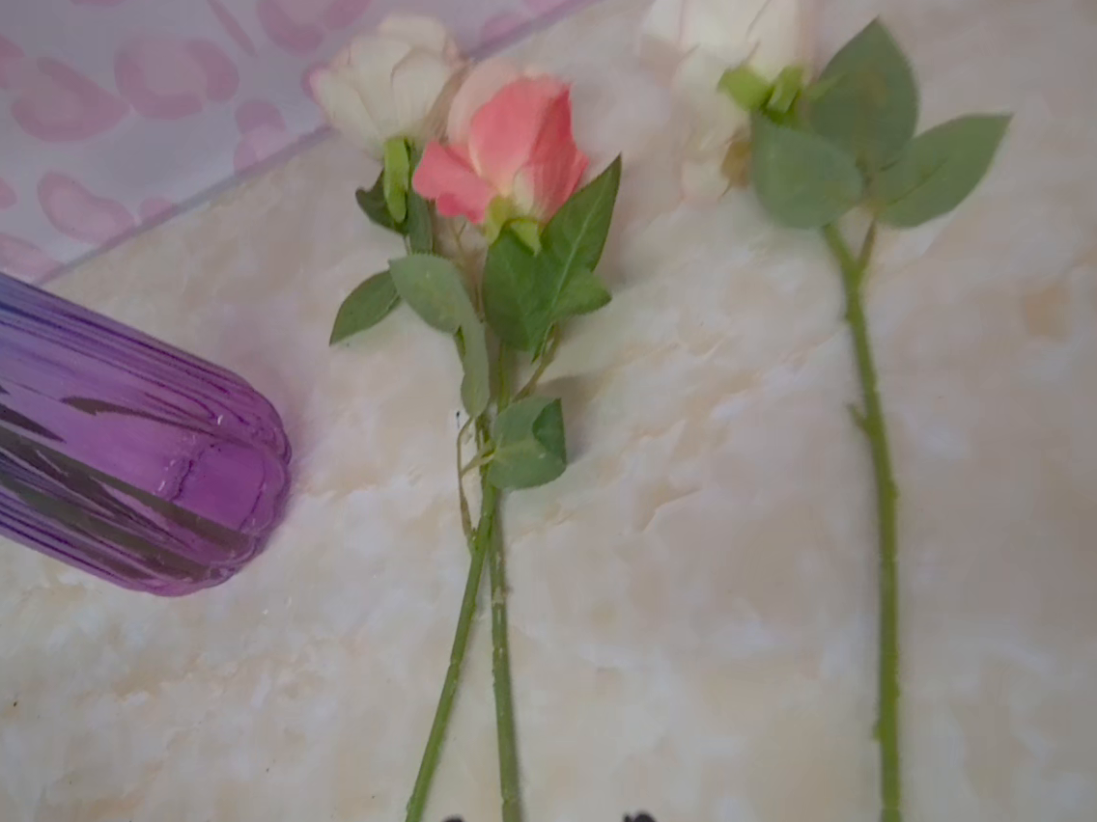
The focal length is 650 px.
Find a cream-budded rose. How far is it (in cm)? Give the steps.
Location: (382, 85)
Opposite edges: (336, 129), (455, 43)
Apparent size = √((455 - 336)² + (129 - 43)²) = 147 px
True size ≈ 7.3 cm
Depth = focal length · true size / apparent size = 650 · 7.3 / 147 = 32.3 cm
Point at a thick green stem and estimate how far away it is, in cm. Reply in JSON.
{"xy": [852, 266], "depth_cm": 24.2}
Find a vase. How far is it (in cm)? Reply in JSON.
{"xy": [67, 430], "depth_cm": 23.4}
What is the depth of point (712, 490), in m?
0.240
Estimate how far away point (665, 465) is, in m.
0.250
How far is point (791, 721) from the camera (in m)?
0.206
